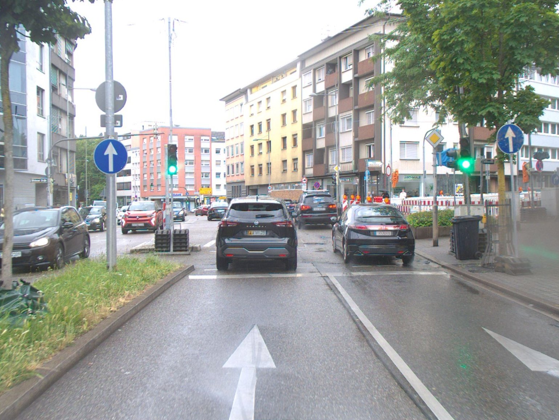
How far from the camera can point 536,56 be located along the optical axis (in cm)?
1255

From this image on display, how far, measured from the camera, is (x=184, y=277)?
38.7 ft

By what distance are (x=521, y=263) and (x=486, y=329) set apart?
206 inches

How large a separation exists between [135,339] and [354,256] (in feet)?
27.9

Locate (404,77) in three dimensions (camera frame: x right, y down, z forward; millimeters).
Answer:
(5030, -5068, 23602)

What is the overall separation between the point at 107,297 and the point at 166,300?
55.1 inches

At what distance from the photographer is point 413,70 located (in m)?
22.6

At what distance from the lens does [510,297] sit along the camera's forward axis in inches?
390

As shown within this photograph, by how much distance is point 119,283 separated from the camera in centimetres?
892

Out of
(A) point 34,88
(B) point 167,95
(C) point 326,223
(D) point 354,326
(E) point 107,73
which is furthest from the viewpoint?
(A) point 34,88

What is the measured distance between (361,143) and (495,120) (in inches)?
1742

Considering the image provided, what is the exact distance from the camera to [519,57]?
1235cm

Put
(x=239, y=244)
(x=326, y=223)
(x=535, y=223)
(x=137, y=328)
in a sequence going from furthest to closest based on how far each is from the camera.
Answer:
(x=326, y=223), (x=535, y=223), (x=239, y=244), (x=137, y=328)

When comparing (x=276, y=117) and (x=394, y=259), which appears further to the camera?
(x=276, y=117)

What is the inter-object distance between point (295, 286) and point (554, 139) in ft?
205

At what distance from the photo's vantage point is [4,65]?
610 cm

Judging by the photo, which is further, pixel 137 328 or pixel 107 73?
pixel 107 73

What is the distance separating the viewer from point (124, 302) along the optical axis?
792 centimetres

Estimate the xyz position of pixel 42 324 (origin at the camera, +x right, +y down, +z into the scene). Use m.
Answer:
(-2.37, 1.08, 5.82)

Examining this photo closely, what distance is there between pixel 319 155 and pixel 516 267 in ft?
176

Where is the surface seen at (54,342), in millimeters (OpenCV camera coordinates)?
(-2173, 1221, 5644)

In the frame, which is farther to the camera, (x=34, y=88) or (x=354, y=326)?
(x=34, y=88)

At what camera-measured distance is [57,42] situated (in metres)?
6.33
